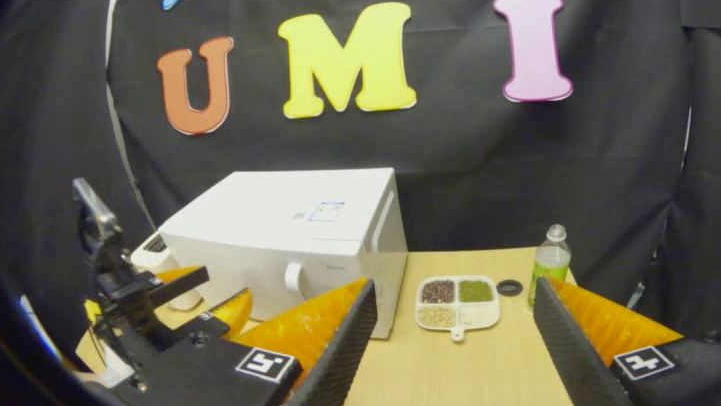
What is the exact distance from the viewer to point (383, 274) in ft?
1.68

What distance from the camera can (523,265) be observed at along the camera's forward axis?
61.7 cm

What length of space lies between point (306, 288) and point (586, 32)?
790mm

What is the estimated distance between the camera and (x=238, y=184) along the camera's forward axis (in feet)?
2.24

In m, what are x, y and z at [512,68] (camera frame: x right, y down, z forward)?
(0.319, -0.331, 0.574)

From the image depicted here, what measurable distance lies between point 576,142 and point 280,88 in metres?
0.75

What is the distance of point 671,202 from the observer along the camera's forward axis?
587 mm

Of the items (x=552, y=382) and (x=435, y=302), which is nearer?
(x=552, y=382)

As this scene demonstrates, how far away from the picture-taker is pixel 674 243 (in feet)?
1.93

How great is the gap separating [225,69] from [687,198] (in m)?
1.35

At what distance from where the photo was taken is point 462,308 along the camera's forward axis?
1.767 ft

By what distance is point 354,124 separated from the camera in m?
0.76

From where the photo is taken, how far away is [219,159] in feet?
2.94

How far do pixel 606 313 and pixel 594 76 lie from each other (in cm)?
70.7

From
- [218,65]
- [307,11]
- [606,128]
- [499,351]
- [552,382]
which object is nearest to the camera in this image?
[552,382]

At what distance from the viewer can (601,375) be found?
57 mm

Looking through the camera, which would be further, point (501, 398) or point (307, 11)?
point (307, 11)

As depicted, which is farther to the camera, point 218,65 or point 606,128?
point 218,65

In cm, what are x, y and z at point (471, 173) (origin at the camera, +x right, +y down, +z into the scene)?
(26.1, -7.7, 71.6)

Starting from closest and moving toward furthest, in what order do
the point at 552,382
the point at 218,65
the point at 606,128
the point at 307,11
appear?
the point at 552,382, the point at 606,128, the point at 307,11, the point at 218,65

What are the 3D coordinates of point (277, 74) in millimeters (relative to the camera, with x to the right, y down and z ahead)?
(-232, -357, 743)

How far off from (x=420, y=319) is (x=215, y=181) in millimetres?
744

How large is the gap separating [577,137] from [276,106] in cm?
76.1
